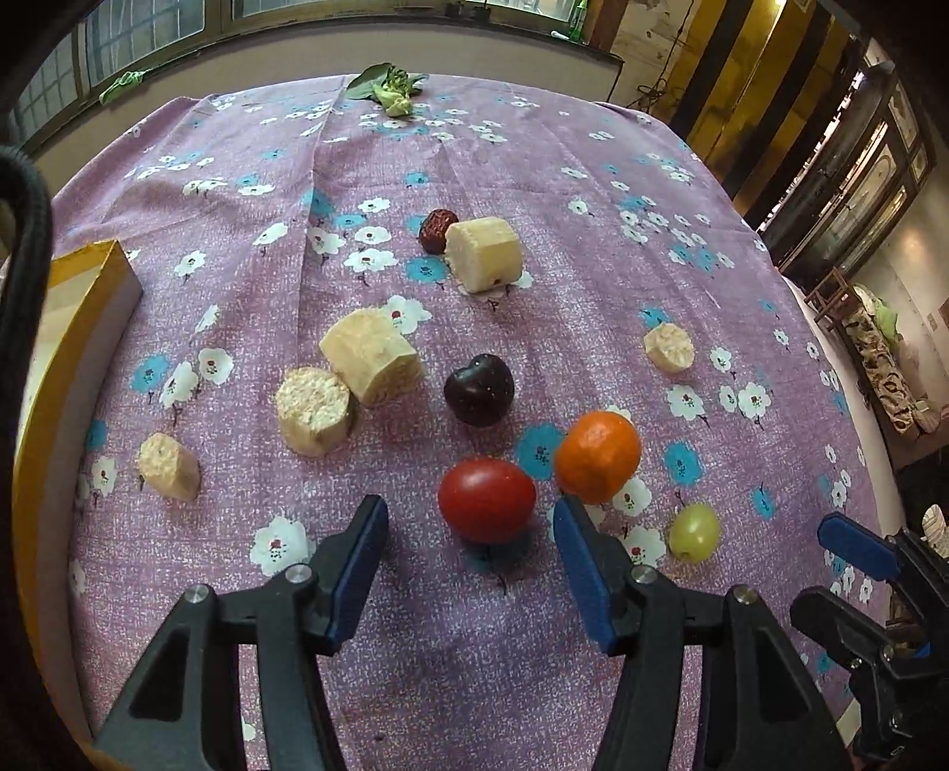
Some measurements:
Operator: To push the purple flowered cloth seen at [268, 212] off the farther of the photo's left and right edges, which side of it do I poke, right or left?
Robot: left
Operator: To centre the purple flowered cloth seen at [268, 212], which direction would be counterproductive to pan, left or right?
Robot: right
